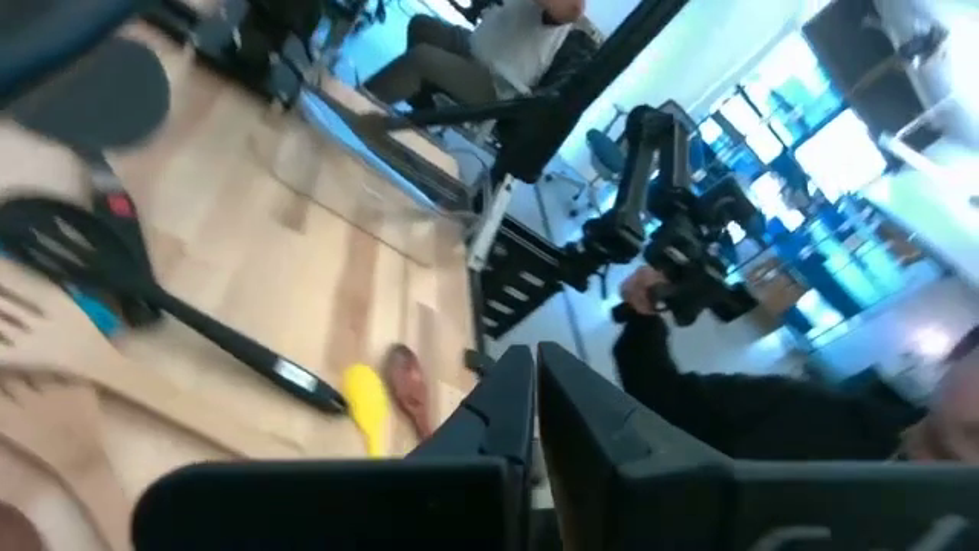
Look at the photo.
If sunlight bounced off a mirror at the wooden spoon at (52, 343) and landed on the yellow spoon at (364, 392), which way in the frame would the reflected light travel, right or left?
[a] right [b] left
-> [a]
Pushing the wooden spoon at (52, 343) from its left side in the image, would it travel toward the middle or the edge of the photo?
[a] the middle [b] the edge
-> [a]
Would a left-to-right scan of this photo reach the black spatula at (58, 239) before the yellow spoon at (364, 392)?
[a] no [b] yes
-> [b]
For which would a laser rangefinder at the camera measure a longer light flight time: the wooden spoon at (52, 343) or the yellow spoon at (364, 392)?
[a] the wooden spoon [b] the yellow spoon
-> [b]
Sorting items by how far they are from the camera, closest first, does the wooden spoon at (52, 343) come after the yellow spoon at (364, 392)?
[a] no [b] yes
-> [a]
